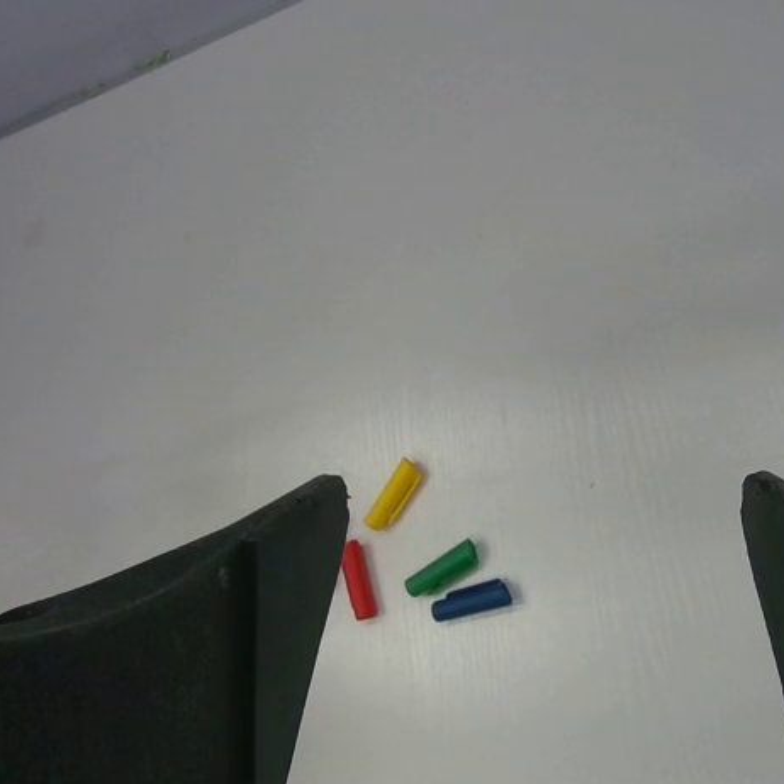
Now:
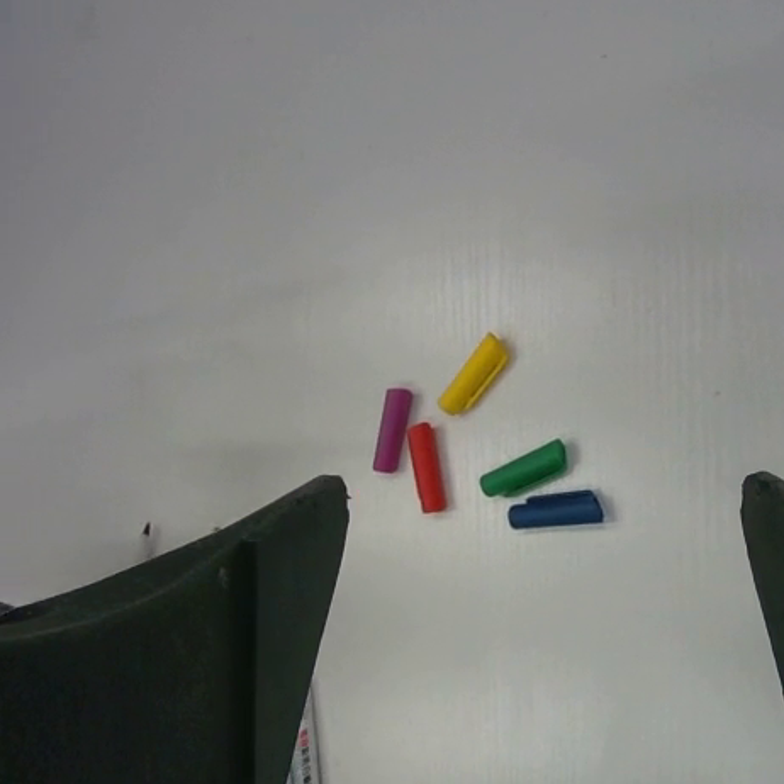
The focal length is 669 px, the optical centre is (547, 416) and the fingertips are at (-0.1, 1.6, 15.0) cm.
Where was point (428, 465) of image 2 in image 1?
[358, 577]
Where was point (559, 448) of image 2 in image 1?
[469, 547]
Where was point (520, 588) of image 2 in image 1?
[446, 675]
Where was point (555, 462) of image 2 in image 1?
[467, 559]
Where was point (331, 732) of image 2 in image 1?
out of view
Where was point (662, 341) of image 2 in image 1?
[548, 450]
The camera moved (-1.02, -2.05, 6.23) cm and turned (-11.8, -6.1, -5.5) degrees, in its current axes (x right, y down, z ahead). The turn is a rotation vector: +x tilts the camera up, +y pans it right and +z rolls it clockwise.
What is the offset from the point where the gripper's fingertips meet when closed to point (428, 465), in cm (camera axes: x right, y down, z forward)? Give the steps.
Match in image 1: (358, 577)
Lens distortion: small
Without the rotation = (358, 577) rotated by (11.8, 6.1, 5.5) degrees = (429, 420)
Shift in y = 420 - 465 = -45 px
Pixels from centre = 420 - 416 = 4 px
Depth = (focal length * move down - pixels from centre * move ahead) / shift = (669 * (-2.05) - 4 * 6.23) / (-45) = (-1371.45 - 24.92) / (-45) = -1396.37 / (-45) = 31.0 cm
Right of the camera = (x - centre x) * depth / focal length = (428 - 547) * 31.0 / 669 = -5.5 cm
Down from the camera = (y - centre y) * depth / focal length = (465 - 416) * 31.0 / 669 = 2.3 cm
Offset = (right, down, depth) - fingertips = (-5.5, 2.3, 31.0) - (-0.1, 1.6, 15.0) = (-5.4, 0.7, 16.0) cm
Would the fingertips close on that exact spot? no
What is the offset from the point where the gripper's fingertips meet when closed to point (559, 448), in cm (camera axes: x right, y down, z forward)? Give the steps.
Match in image 1: (469, 547)
Lens distortion: small
Without the rotation = (469, 547) rotated by (11.8, 6.1, 5.5) degrees = (536, 403)
Shift in y = 403 - 448 = -45 px
Pixels from centre = 403 - 416 = -13 px
Depth = (focal length * move down - pixels from centre * move ahead) / shift = (669 * (-2.05) - (-13) * 6.23) / (-45) = (-1371.45 - (-80.99)) / (-45) = -1290.46 / (-45) = 28.7 cm
Right of the camera = (x - centre x) * depth / focal length = (559 - 547) * 28.7 / 669 = 0.5 cm
Down from the camera = (y - centre y) * depth / focal length = (448 - 416) * 28.7 / 669 = 1.4 cm
Offset = (right, down, depth) - fingertips = (0.5, 1.4, 28.7) - (-0.1, 1.6, 15.0) = (0.6, -0.2, 13.7) cm
Would the fingertips close on that exact spot? no
